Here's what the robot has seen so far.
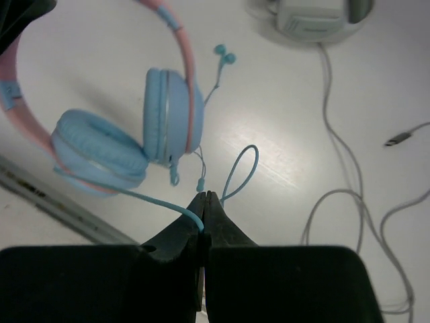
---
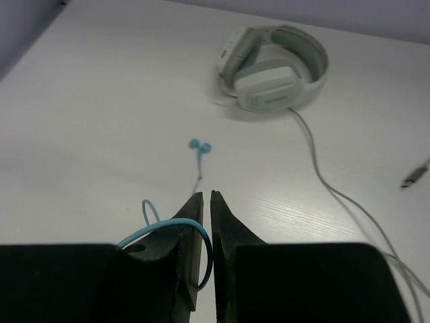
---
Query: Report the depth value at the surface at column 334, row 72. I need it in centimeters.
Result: 51.7 centimeters
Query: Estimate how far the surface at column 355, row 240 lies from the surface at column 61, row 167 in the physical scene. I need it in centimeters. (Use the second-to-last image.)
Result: 45.4 centimeters
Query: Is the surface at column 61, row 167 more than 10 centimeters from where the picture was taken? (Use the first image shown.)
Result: Yes
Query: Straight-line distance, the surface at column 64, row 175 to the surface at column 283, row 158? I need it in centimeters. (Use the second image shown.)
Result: 38.9 centimeters
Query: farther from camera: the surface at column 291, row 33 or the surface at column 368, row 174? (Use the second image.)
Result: The surface at column 291, row 33
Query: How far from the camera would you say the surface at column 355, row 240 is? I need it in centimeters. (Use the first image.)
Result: 45.3 centimeters
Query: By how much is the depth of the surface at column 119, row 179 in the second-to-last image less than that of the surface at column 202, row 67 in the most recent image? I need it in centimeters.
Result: 32.1 centimeters
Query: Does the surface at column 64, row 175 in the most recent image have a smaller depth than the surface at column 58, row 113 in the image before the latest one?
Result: No
